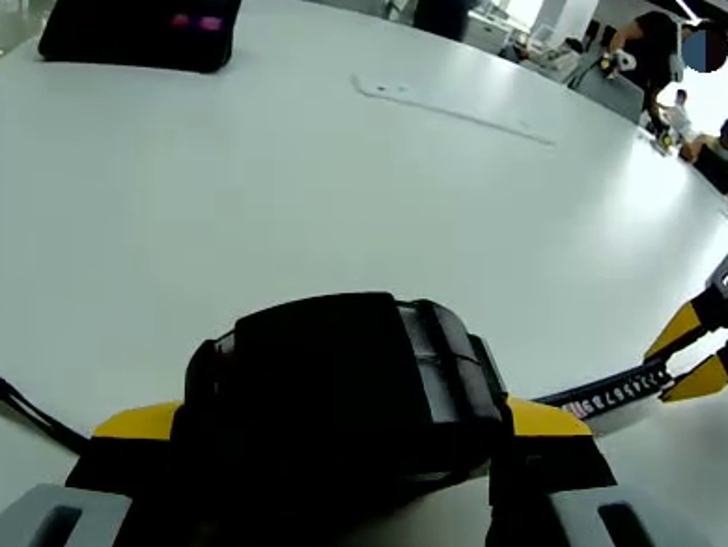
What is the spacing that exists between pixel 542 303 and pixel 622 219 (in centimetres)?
28.4

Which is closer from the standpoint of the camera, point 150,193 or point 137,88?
point 150,193

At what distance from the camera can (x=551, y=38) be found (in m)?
4.379

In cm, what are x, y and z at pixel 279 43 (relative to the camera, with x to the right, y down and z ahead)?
(-12.3, -32.8, 49.2)

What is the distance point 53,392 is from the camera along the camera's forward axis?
0.395 ft

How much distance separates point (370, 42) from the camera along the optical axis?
65.4cm

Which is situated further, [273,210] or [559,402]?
[273,210]

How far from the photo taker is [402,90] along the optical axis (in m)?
0.483

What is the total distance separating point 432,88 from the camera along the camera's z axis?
21.03 inches

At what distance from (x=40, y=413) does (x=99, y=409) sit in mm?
26

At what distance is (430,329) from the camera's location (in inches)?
3.59

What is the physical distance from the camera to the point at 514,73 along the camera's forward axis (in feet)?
3.040

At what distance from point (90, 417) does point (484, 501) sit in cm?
16.8

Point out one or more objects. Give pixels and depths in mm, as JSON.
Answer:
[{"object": "black tape measure case", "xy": [336, 407], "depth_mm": 75}, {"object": "white power strip", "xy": [448, 107], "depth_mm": 491}, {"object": "dark tablet", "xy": [144, 12], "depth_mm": 304}]

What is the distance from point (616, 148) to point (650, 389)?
758 millimetres

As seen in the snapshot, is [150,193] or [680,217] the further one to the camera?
[680,217]

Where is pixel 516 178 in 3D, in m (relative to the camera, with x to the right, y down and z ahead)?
(0.165, -0.099, 0.395)

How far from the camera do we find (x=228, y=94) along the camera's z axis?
0.337 metres
